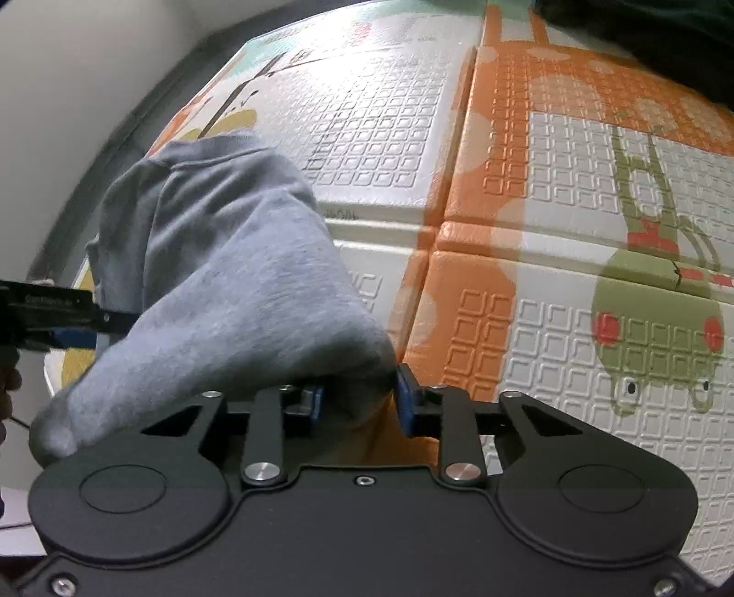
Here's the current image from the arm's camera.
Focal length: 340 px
the spot at pixel (96, 200) vs the spot at pixel (542, 152) nearer camera - the spot at pixel (542, 152)
which farther the spot at pixel (504, 440) or the spot at pixel (627, 172) - the spot at pixel (627, 172)
est. distance the spot at pixel (96, 200) to the spot at pixel (542, 152) - 143.8 centimeters
the spot at pixel (331, 222) depth - 25.7 centimeters
viewer distance to the spot at pixel (386, 142) - 27.4 centimeters
the spot at pixel (382, 176) camera depth - 25.9 centimeters
